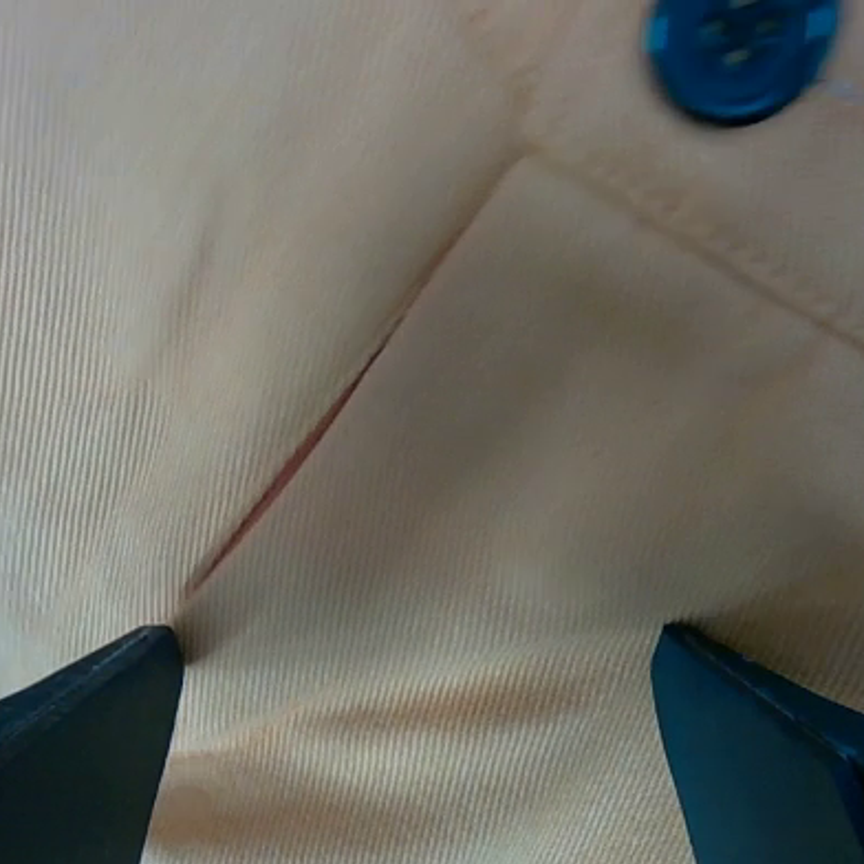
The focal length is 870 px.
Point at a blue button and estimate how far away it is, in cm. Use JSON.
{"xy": [735, 45], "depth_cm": 10.1}
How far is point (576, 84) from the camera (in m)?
0.108
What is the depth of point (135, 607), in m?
0.156
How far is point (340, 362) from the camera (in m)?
0.132
